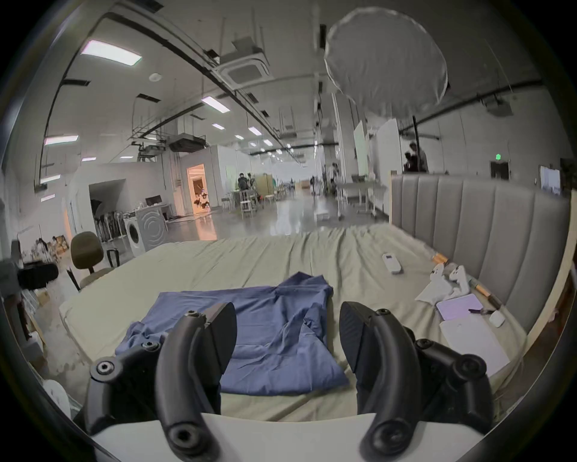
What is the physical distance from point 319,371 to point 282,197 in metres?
7.186

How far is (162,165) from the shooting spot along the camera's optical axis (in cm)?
611.6

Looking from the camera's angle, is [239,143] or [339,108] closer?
[339,108]

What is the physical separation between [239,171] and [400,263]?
8235mm

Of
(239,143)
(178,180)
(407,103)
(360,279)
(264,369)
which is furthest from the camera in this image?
(239,143)

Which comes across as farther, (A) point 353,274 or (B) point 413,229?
(B) point 413,229

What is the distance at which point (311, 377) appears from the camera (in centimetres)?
23.8

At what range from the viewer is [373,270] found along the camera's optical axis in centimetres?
59.7

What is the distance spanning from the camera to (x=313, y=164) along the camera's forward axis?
24.039 ft

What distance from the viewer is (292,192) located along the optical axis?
23.890 feet

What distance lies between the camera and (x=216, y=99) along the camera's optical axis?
339.7cm

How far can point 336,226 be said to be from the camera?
2.930 metres

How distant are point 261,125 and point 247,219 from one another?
16.759 ft

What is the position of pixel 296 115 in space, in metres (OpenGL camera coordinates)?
(0.389, 5.572, -7.055)

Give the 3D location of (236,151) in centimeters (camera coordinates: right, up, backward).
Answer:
(-258.8, 391.2, -755.4)

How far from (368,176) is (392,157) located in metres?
1.003

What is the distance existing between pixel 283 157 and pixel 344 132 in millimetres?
3110

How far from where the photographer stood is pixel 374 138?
3.162m

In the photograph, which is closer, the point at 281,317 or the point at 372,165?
the point at 281,317

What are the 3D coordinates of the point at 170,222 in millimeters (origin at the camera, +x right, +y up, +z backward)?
(-4864, 368, -5916)

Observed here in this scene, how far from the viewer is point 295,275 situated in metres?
0.598

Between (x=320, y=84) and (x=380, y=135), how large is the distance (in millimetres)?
4422

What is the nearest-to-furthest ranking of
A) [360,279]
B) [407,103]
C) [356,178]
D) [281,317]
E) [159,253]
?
[281,317]
[360,279]
[407,103]
[159,253]
[356,178]
